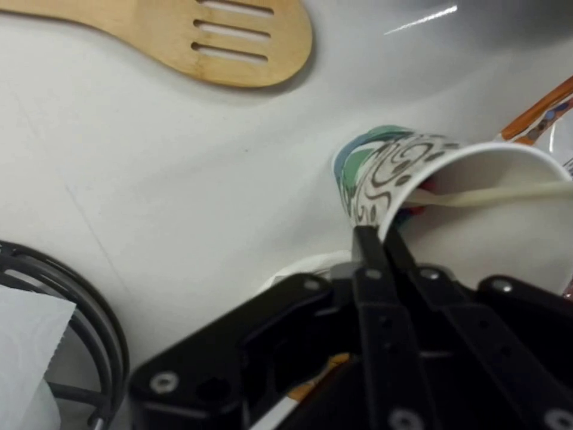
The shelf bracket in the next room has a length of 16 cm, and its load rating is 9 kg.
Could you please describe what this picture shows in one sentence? A black gripper reaches over a white surface toward a tipped patterned cup with a pale utensil inside, with a wooden spatula and a black wire object nearby.
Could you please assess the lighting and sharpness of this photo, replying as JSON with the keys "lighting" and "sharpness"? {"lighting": "indoor, somewhat dim", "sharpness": "slightly soft"}
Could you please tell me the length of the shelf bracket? 16 cm
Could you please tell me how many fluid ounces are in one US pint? 16 US fluid ounces
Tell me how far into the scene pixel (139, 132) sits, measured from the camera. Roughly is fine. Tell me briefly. Roughly 0.25 m.
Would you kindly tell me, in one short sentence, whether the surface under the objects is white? Yes, the surface is white.
